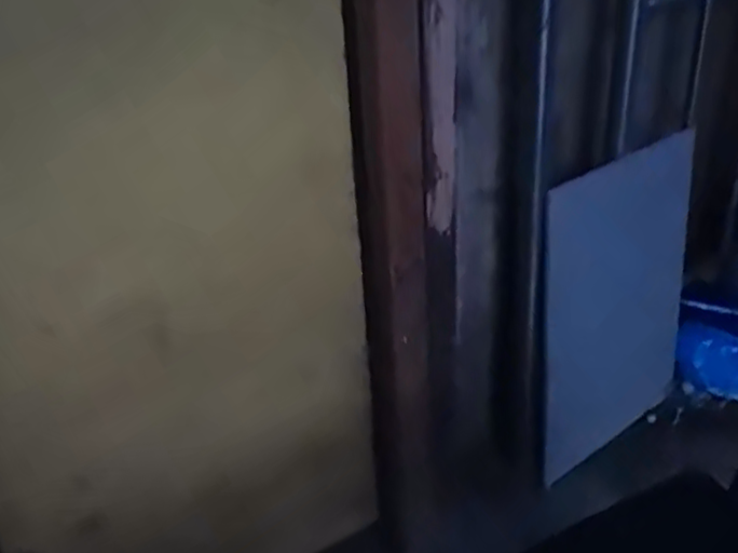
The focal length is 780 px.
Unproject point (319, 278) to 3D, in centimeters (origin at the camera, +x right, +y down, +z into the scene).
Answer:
(-6.4, 0.2, 102.1)

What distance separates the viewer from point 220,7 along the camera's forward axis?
2.177 ft

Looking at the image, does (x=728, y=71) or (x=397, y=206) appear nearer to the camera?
(x=397, y=206)

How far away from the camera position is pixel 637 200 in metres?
1.417

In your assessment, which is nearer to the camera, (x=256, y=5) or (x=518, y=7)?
(x=256, y=5)

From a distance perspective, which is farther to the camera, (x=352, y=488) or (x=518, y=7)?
(x=352, y=488)

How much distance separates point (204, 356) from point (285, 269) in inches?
6.26

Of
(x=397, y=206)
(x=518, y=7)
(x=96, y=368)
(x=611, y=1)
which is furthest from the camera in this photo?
(x=611, y=1)

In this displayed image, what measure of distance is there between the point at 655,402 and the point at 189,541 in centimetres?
103.3

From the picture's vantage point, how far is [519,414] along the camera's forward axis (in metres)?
1.445

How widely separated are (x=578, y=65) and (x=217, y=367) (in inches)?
29.94

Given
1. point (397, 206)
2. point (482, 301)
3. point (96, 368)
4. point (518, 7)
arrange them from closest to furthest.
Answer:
point (96, 368)
point (397, 206)
point (518, 7)
point (482, 301)

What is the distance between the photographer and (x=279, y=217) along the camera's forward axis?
895mm

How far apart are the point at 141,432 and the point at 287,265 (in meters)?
0.303

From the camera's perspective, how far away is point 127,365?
93.6 cm

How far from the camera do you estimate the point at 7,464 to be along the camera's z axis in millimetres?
968

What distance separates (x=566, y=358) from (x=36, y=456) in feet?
2.991

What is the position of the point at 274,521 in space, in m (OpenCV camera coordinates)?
(-0.150, 0.389, 1.241)

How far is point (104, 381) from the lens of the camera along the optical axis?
36.87 inches

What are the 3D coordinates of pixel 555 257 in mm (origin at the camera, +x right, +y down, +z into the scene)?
(315, -32, 1319)

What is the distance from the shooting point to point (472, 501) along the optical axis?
1454 mm

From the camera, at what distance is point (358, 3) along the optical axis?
851mm

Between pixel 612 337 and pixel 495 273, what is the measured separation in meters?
0.313
